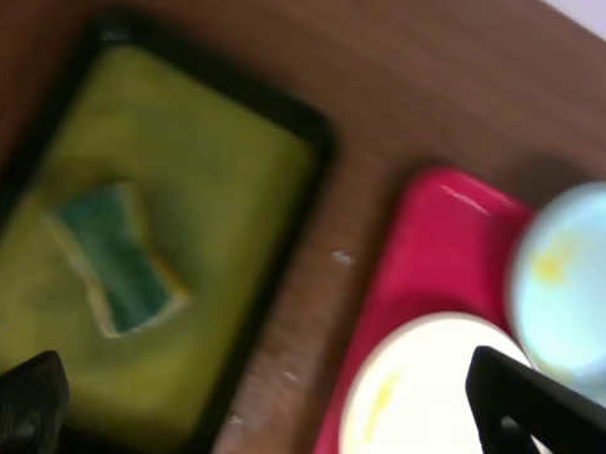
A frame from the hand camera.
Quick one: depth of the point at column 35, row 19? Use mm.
274 mm
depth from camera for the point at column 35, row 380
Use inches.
3.0 in
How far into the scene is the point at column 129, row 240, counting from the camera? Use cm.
27.6 cm
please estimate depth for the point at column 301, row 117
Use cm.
33.2 cm
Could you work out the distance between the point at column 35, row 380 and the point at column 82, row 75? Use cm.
26.4 cm
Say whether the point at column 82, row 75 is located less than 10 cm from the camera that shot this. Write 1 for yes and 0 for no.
0
